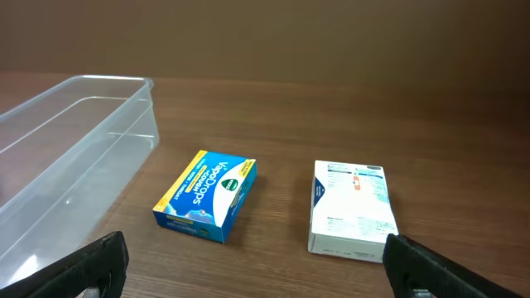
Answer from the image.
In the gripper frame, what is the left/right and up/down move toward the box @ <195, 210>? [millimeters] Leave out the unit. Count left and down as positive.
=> +71, +105
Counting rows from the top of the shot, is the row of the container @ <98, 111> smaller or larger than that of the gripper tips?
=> smaller
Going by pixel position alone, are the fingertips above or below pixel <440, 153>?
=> below
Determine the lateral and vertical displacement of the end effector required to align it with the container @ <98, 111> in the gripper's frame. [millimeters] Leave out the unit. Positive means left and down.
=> +259, +49
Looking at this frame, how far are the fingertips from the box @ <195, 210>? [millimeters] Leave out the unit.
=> 201
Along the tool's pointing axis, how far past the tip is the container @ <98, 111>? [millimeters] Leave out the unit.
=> 328
